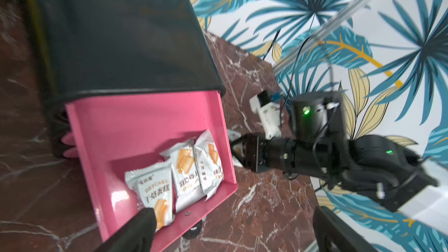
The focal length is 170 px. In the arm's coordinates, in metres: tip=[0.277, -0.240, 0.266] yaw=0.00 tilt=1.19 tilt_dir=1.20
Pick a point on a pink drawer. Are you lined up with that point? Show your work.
Pink drawer: at (140, 126)
Spot straight below the gripper: (122, 227)
Gap right in the image ≈ -0.040 m (measured parallel to the ground, though from here the point appears right of the landing spot)
Gap up in the image ≈ 0.095 m
Image right, in the arm's axes = (cos(yaw), sin(yaw)) = (cos(0.00), sin(0.00)) = (1.000, 0.000)
Image up, in the arm's axes = (-sin(yaw), cos(yaw)) = (0.000, 1.000)
Move = gap right * image right + gap up * image up = -0.040 * (1.000, 0.000) + 0.095 * (0.000, 1.000) = (-0.040, 0.095) m
Goal = tip + move = (0.277, -0.240) + (-0.040, 0.095) = (0.237, -0.145) m
Distance to move = sqrt((-0.040)^2 + 0.095^2) = 0.103 m
Lined up (within 0.02 m)? 0.103 >= 0.02, so no
